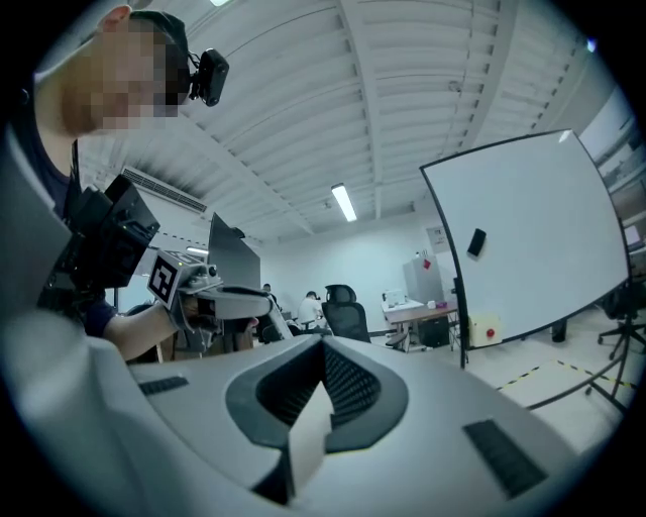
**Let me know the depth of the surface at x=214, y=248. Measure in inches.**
roughly 30.5 in

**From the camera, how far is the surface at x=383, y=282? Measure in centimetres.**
roughly 320.6 cm

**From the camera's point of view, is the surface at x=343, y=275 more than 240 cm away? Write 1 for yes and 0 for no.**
1

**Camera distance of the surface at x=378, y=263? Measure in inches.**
roughly 131.2 in

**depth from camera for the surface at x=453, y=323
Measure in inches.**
roughly 90.6 in

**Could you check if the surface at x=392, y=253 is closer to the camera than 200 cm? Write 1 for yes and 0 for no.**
0

